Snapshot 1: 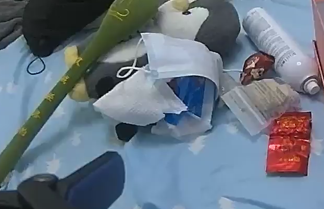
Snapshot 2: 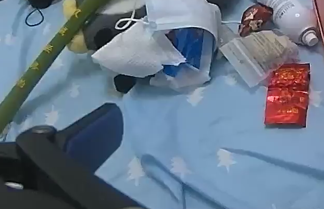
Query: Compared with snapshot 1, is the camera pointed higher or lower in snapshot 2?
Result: lower
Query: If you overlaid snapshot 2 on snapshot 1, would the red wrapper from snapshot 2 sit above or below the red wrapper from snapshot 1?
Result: above
